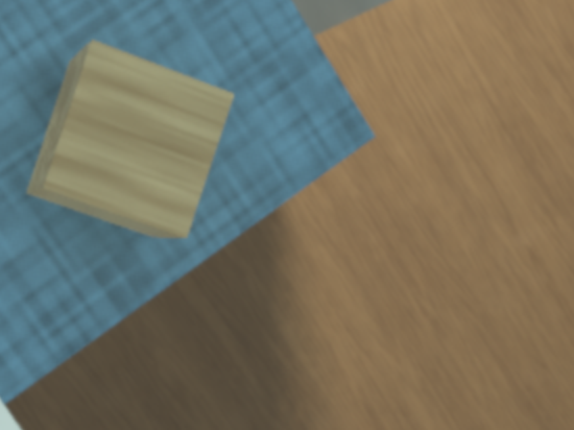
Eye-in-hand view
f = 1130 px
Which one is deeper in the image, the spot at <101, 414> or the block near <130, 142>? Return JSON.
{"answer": "spot at <101, 414>"}
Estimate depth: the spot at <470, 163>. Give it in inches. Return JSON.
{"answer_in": 55.3}
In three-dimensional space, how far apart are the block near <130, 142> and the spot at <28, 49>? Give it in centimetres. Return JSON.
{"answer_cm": 5.7}
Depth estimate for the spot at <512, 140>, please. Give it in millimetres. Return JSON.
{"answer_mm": 1423}
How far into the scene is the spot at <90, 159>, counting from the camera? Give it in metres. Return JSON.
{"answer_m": 0.301}
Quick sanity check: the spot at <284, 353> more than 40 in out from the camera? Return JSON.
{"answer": true}
